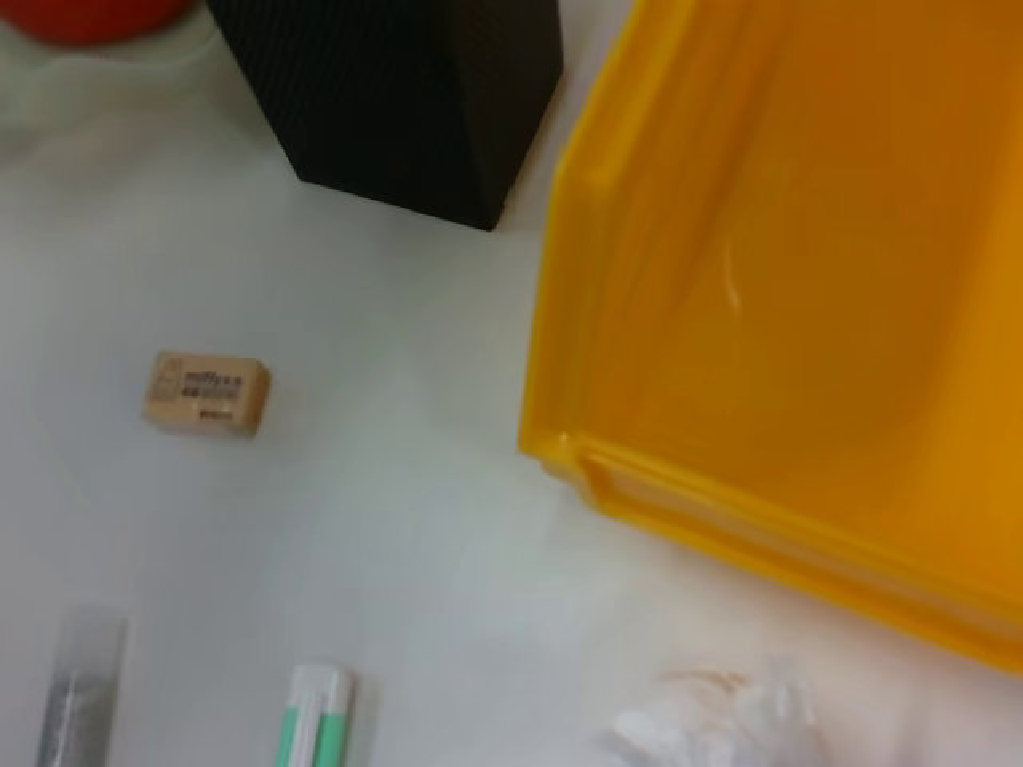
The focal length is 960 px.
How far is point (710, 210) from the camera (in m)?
0.295
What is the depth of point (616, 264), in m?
0.193
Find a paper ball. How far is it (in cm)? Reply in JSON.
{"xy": [720, 737], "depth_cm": 23.9}
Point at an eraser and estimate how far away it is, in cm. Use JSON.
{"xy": [205, 392], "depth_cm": 28.3}
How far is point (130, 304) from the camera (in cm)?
31.1
